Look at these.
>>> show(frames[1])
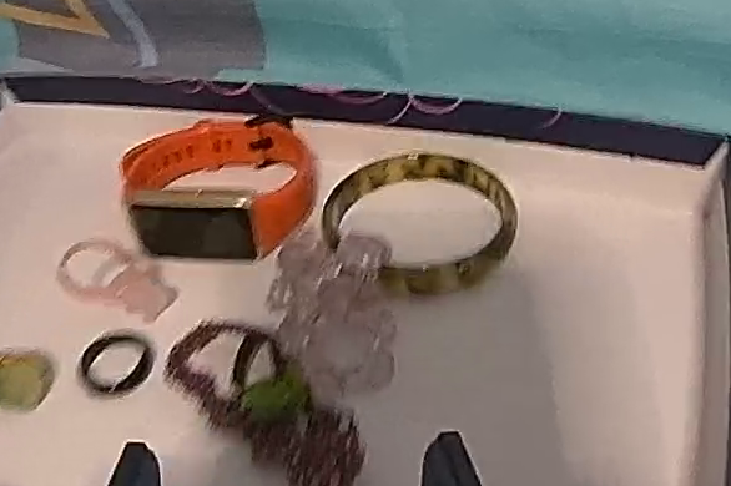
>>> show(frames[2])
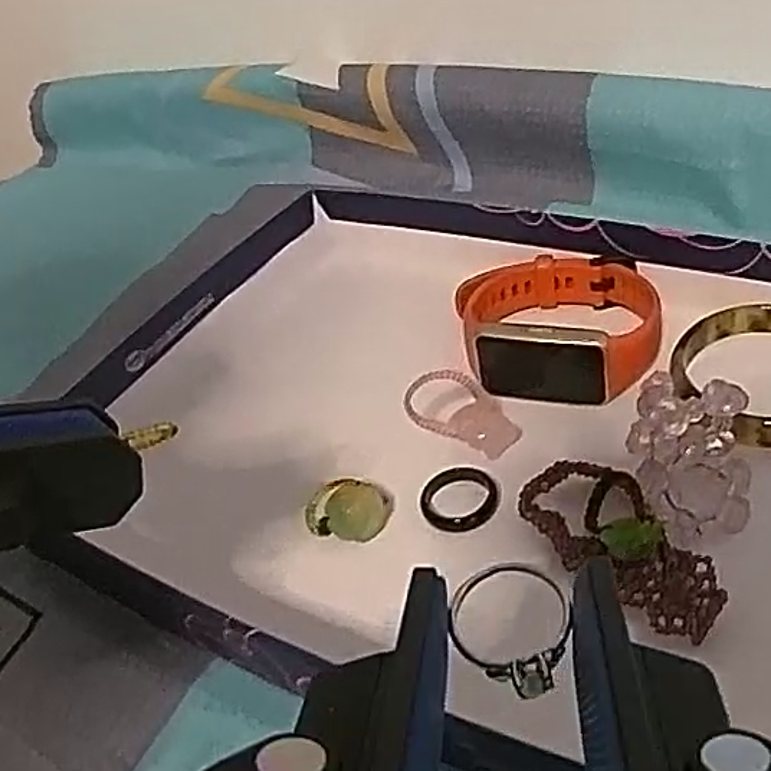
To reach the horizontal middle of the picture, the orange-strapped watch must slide left.
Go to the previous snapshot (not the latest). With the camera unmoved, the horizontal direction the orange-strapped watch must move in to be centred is right.
